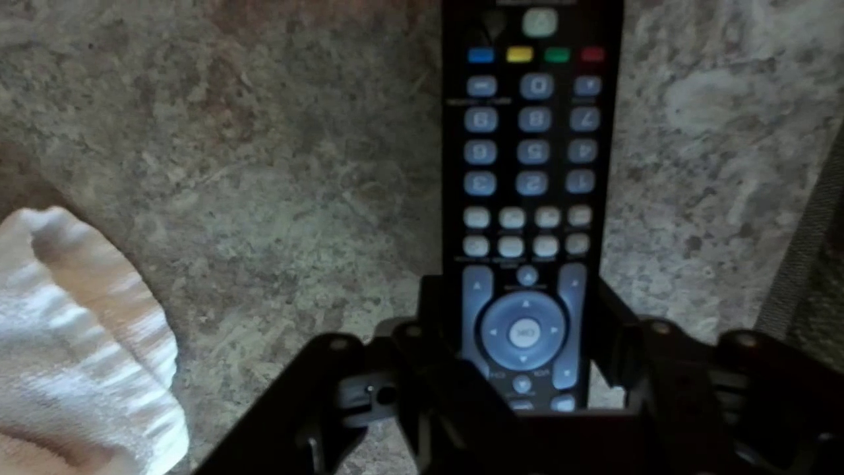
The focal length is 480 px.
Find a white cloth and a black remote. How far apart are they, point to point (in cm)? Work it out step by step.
White cloth: at (92, 414), depth: about 17.8 cm
Black remote: at (529, 50), depth: about 12.7 cm
Offset in the image plane: about 18.8 cm
Depth offset = 17.8 - 12.7 = 5.1 cm
Straight-line distance = sqrt(offset in the image plane^2 + depth offset^2) = sqrt(18.8^2 + 5.1^2) = 19.5 cm
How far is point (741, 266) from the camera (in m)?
0.176
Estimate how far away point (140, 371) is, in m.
0.175
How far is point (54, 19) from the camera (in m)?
0.154
